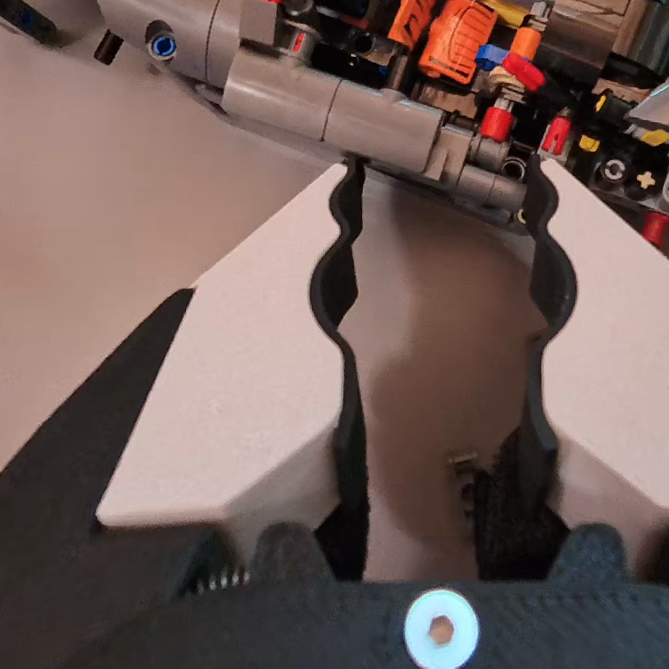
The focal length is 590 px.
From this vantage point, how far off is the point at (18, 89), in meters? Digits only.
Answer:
0.194
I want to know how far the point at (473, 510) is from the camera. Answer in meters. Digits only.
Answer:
0.161
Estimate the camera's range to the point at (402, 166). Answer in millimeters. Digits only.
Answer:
129
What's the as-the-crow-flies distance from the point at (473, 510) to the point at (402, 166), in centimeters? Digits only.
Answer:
9.2
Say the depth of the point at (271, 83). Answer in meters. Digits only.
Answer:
0.128
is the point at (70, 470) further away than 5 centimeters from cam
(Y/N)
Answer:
Y
